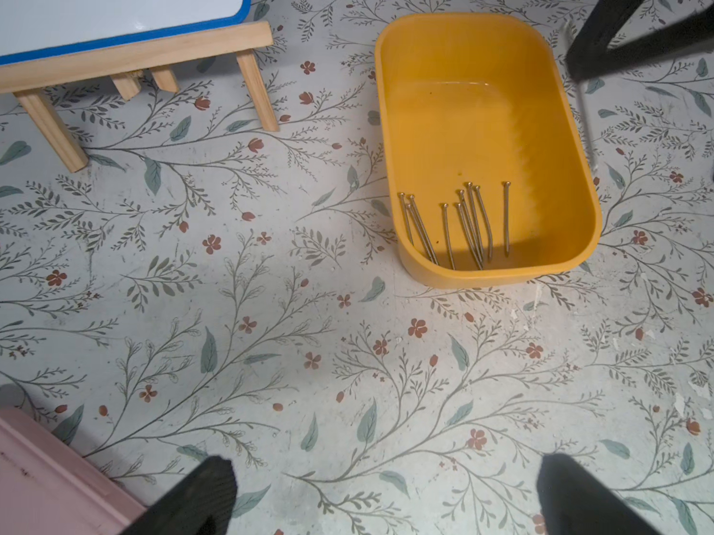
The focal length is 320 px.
To point right at the pink case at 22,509, I need to shift 23 centimetres to the left and 12 centimetres down.
Pointing the fingers straight at the nail at 442,203 calls for a shift of 6 centimetres to the right and 1 centimetre up.
The approach-axis offset between the TCP and the pink case is 6 centimetres.
Depth-wise, along the approach, the nail at 442,203 lies in front of the fingers by 25 centimetres.
